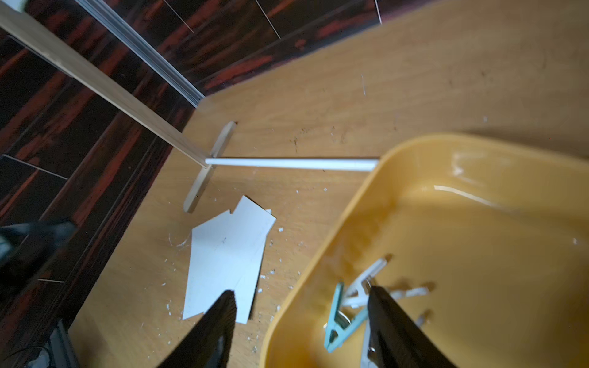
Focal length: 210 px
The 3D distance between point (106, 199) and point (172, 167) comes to 9 inches.
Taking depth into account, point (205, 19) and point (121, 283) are 25 inches apart.
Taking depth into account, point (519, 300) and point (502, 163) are 4 inches apart.
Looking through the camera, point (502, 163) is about 6 inches away.
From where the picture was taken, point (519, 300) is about 6 inches away.
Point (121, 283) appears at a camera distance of 18 inches.
